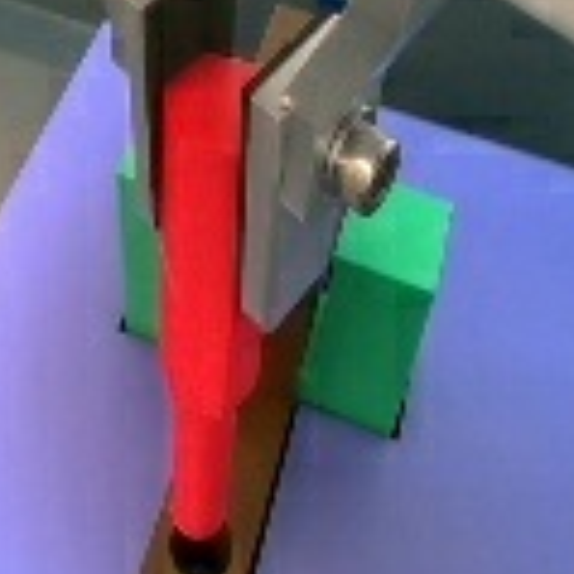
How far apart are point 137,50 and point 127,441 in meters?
0.133

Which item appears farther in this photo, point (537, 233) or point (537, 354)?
point (537, 233)

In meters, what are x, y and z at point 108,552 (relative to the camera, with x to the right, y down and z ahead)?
(-0.055, 0.062, 0.226)

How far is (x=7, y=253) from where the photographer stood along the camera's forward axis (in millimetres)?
283

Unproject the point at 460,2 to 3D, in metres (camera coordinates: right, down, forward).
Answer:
(0.084, -0.105, 0.398)

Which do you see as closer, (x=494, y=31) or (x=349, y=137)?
(x=349, y=137)

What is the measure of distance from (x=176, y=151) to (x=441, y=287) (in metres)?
0.178

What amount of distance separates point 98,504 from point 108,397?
3.2 cm

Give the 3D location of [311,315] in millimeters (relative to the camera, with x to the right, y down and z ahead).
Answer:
(7, 7, 234)

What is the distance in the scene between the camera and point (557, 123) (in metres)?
0.411

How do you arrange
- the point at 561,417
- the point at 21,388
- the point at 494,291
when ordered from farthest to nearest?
the point at 494,291 → the point at 561,417 → the point at 21,388

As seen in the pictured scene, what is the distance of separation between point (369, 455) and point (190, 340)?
0.353 feet

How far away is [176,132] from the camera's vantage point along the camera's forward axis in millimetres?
142

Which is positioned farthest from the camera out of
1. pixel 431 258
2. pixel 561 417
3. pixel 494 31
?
pixel 494 31

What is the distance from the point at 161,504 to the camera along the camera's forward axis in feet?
0.778

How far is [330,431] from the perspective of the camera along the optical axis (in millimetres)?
260

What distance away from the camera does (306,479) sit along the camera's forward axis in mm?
249

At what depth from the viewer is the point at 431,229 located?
236mm

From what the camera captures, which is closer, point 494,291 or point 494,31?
point 494,291

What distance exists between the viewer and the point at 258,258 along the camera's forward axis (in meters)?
0.144

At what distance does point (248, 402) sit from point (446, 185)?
12.9cm

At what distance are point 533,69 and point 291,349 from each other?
0.225 m

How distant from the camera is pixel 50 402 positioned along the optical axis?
9.89 inches
